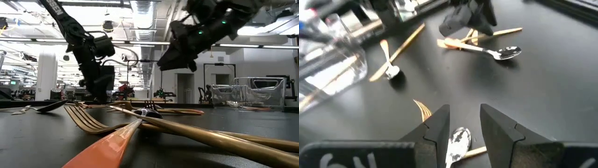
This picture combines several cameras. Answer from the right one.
**How far to go forward till I'm level with the spoon bowl at column 458, row 140?**
around 7.8 centimetres

**For the gripper to line up with the spoon bowl at column 458, row 140, what vertical move in the end effector's frame is needed?**
down: 9.5 centimetres

